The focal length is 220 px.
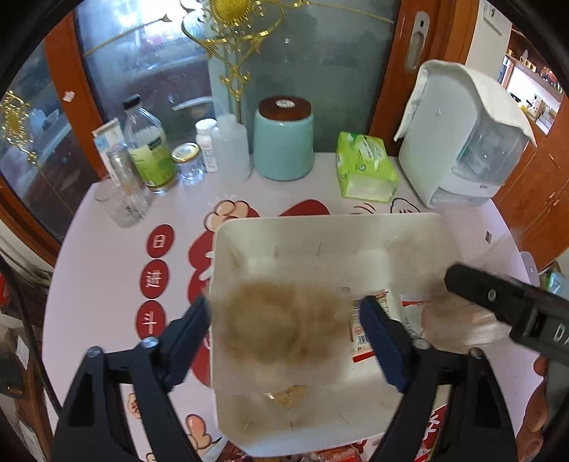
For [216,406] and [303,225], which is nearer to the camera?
[216,406]

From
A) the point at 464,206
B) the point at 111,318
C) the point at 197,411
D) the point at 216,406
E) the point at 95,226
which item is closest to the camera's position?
the point at 216,406

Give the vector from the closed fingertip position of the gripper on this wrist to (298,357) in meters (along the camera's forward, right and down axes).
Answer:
(0.096, 0.019, 0.100)

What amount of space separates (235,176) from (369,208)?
0.809 ft

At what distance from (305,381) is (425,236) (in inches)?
10.65

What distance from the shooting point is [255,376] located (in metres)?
0.212

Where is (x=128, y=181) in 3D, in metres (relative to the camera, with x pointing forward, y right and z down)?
(0.330, -0.294, -0.114)

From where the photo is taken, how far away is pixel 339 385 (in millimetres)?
219

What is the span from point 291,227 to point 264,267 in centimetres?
7.7

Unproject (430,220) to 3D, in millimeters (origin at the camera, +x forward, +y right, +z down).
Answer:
(262, 212, -30)

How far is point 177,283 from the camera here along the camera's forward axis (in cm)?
28.5

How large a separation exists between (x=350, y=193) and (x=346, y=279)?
0.158m

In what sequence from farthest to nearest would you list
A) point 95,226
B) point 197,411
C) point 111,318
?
point 95,226
point 111,318
point 197,411

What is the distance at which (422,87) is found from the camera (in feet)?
0.860

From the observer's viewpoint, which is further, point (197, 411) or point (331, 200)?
point (331, 200)

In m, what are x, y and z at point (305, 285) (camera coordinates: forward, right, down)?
(0.287, 0.030, 0.059)

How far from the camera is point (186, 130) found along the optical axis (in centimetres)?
37.8

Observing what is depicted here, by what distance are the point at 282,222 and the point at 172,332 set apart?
0.606 feet

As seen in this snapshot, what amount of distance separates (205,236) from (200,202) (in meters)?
0.074

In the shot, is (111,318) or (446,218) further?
(446,218)

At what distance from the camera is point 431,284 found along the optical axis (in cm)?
27.8

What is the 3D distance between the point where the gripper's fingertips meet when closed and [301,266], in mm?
174

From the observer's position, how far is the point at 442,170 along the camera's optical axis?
28.8 centimetres

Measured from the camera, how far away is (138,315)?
254mm

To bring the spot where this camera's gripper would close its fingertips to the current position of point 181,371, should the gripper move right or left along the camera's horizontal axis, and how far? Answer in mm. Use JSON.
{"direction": "left", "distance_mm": 39}

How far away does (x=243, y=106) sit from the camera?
14.48 inches

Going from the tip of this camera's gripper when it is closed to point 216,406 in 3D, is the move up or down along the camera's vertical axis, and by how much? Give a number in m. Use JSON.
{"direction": "down", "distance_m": 0.103}
